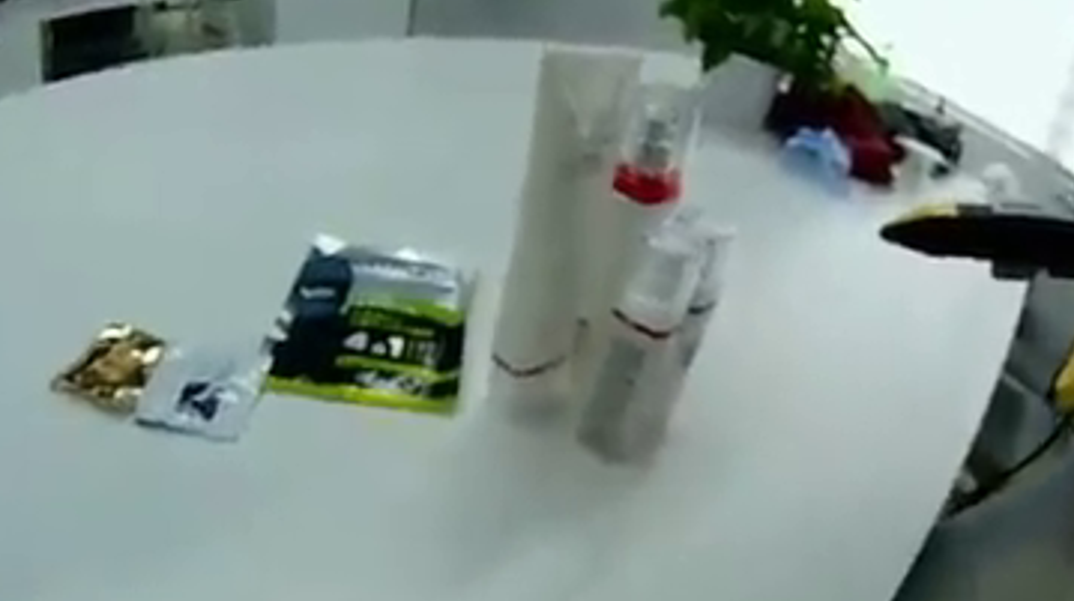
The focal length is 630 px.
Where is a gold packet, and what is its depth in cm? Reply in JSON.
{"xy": [106, 363], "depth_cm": 31.9}
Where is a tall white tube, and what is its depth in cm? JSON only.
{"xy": [537, 249], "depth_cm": 27.2}
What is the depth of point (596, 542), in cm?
28.0
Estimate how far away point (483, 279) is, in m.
0.441
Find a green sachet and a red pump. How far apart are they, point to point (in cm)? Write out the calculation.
Green sachet: at (357, 327), depth ≈ 37.4 cm
Red pump: at (635, 204), depth ≈ 29.2 cm
Difference across the image ≈ 15.8 cm
Depth difference = 37.4 - 29.2 = 8.2 cm
Total distance = √(difference across the image² + depth difference²) = √(15.8² + 8.2²) = 17.8 cm
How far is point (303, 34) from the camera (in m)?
2.458
